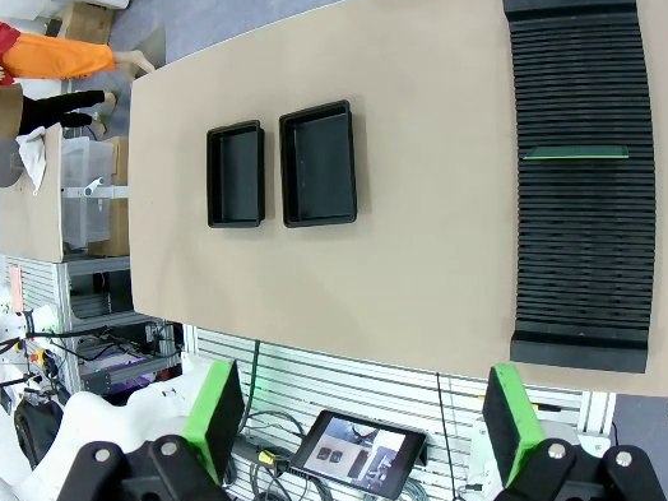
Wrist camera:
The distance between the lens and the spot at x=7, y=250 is 2169 mm.
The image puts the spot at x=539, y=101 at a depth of 520 mm.
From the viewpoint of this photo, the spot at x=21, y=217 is 1976 mm away.
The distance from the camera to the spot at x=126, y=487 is 98 mm.
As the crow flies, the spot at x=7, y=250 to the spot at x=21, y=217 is 374 mm.
